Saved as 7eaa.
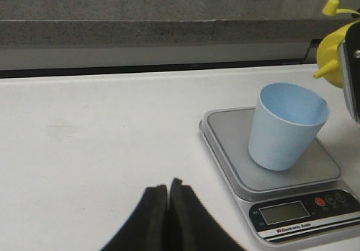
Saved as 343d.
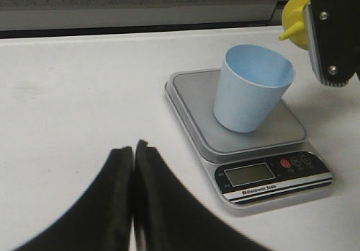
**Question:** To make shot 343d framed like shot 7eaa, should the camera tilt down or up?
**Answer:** Up

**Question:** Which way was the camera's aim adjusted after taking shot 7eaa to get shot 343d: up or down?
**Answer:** Down

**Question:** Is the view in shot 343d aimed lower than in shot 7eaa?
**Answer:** Yes

